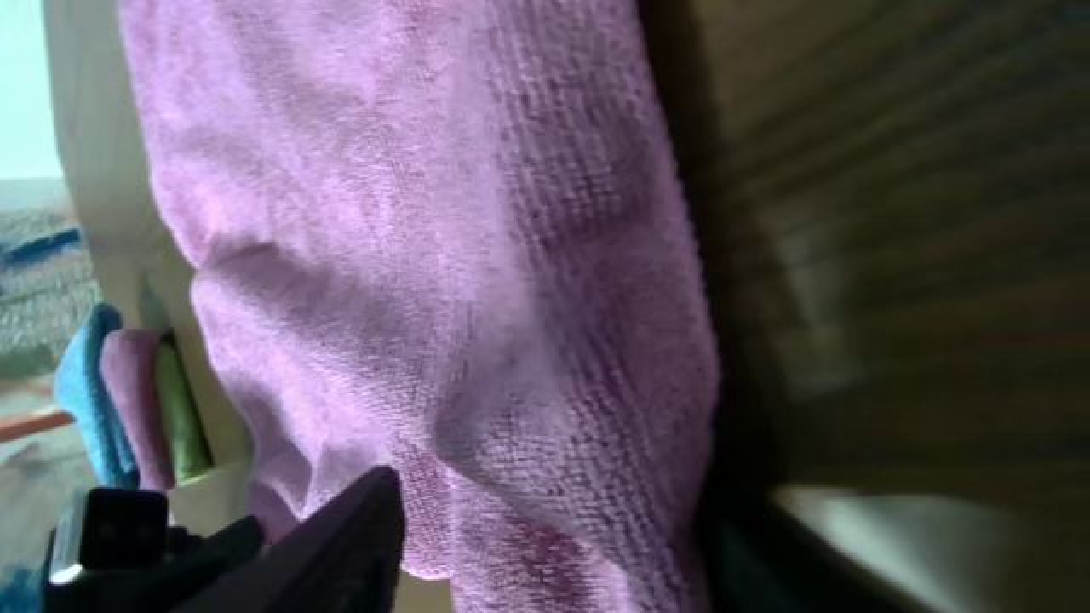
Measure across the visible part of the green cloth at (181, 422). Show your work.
Physical span ≈ 11.1 cm
Opposite edges: (162, 345), (195, 479)
Span in pixels = √((195 − 162)² + (479 − 345)²) = 138 px
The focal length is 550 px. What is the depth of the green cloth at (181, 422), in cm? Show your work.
Distance from the camera = focal length × physical span ÷ span in pixels = 550 × 11.1 ÷ 138 = 44.2 cm
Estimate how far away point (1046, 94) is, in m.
0.052
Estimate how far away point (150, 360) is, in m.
0.434
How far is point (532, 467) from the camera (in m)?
0.077
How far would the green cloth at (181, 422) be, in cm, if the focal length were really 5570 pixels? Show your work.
Distance from the camera = focal length × physical span ÷ span in pixels = 5570 × 11.1 ÷ 138 = 448.0 cm
